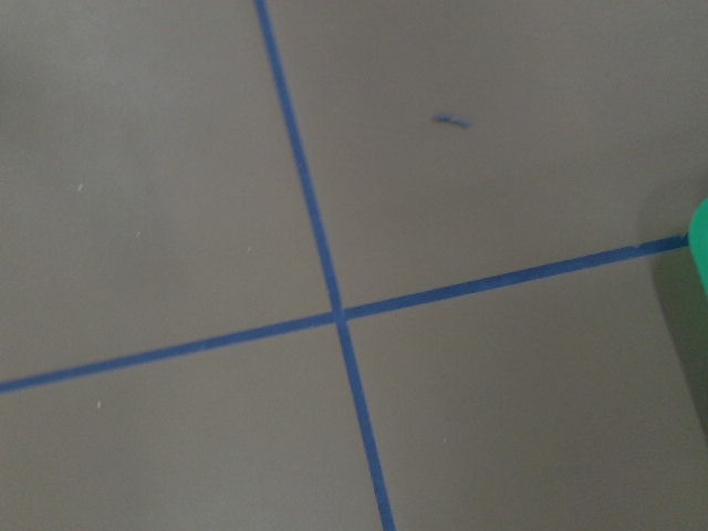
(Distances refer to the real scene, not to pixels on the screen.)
[request] How far is the spot at column 371, row 187 away from the spot at column 424, row 295?
[reply] Approx. 9.5 cm.
[request] Estimate the camera's range to the spot at column 45, row 74.
[reply] Approx. 45.1 cm.
[request] what depth is the spot at column 441, row 193 at
[reply] Approx. 39.8 cm.
[request] Taking depth into account, what's the distance between the spot at column 624, row 446 and the spot at column 379, row 424?
[reply] Approx. 17.9 cm.
[request] what depth is the spot at column 316, row 298 at
[reply] Approx. 40.8 cm.
[request] Tell me if the spot at column 424, row 295 is beyond 20 cm from the camera.
[reply] Yep.
[request] Check whether the distance from the camera to the spot at column 379, row 424 exceeds 30 cm.
[reply] Yep.
